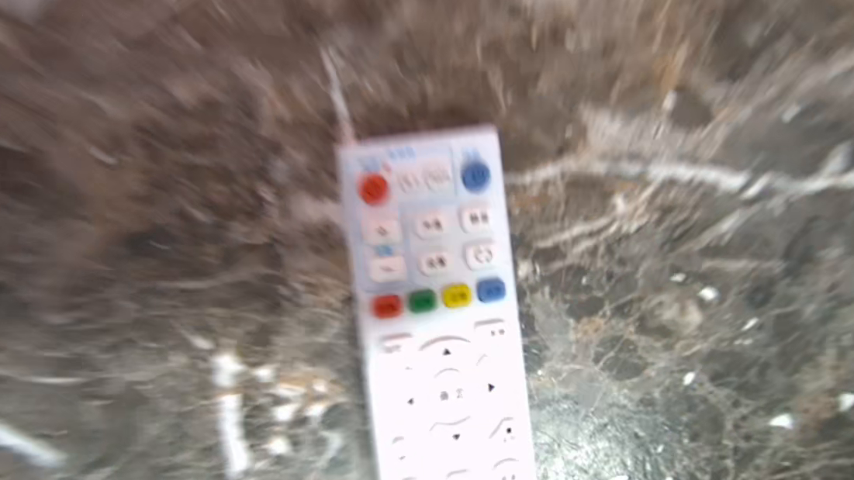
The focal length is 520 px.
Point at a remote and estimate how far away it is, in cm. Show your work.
Position in the image: (421, 184)
Opposite edges: (375, 444), (530, 426)
Apparent size = sqrt((530 - 375)**2 + (444 - 426)**2) = 156 px
True size ~ 4.8 cm
Depth = focal length * true size / apparent size = 520 * 4.8 / 156 = 16.0 cm
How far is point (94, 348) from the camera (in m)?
0.162
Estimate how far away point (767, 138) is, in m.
0.185
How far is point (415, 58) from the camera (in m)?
0.169
